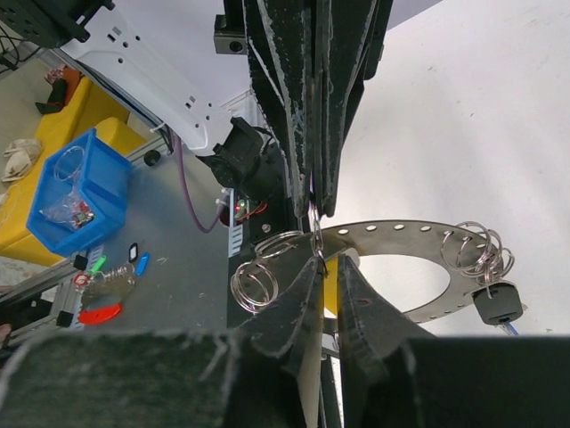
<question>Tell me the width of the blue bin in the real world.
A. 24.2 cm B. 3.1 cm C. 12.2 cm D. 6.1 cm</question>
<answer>A. 24.2 cm</answer>
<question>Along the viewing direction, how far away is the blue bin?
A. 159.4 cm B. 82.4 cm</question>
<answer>B. 82.4 cm</answer>
